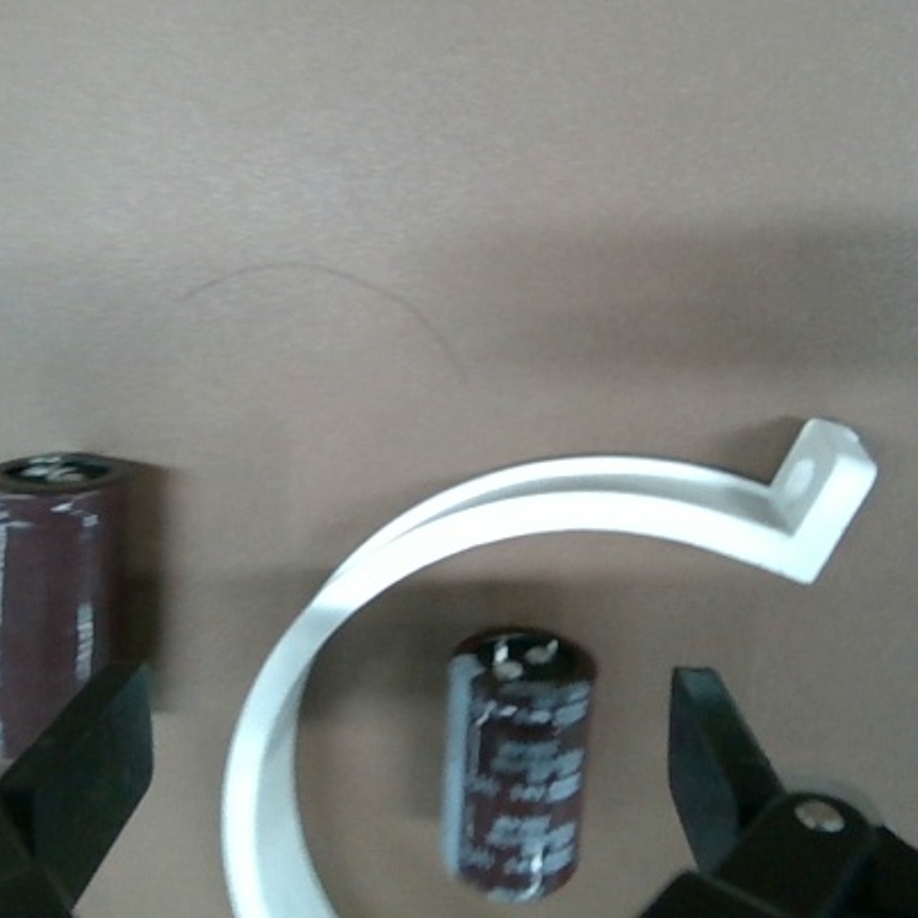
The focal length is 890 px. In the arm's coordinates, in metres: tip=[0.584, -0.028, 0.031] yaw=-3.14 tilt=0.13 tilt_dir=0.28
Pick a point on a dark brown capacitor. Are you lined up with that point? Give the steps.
Dark brown capacitor: pixel (520, 684)
Where the gripper would land: (439, 635)
Gap right in the image ≈ 0.020 m
Gap up in the image ≈ 0.001 m
Image right, in the arm's axes = (cos(yaw), sin(yaw)) = (cos(-3.14), sin(-3.14)) = (-1.000, -0.002)
Image up, in the arm's axes = (-sin(yaw), cos(yaw)) = (0.002, -1.000)
Move = gap right × image right + gap up × image up = 0.020 × (-1.000, -0.002) + 0.001 × (0.002, -1.000) = (-0.020, -0.001) m
Goal = tip + move = (0.584, -0.028) + (-0.020, -0.001) = (0.564, -0.029) m
Distance to move = √((-0.020)² + (-0.001)²) = 0.02002 m
Lined up (within 0.02 m)? 0.02002 ≥ 0.02, so no
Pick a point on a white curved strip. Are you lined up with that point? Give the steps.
White curved strip: pixel (784, 525)
Where the gripper would land: (439, 635)
Gap right in the image ≈ 0.070 m
Gap up in the image ≈ 0.033 m
Image right, in the arm's axes = (cos(yaw), sin(yaw)) = (cos(-3.14), sin(-3.14)) = (-1.000, -0.002)
Image up, in the arm's axes = (-sin(yaw), cos(yaw)) = (0.002, -1.000)
Move = gap right × image right + gap up × image up = 0.070 × (-1.000, -0.002) + 0.033 × (0.002, -1.000) = (-0.070, -0.033) m
Goal = tip + move = (0.584, -0.028) + (-0.070, -0.033) = (0.514, -0.061) m
Distance to move = √((-0.070)² + (-0.033)²) = 0.077 m
Lined up (within 0.02 m)? 0.077 ≥ 0.02, so no
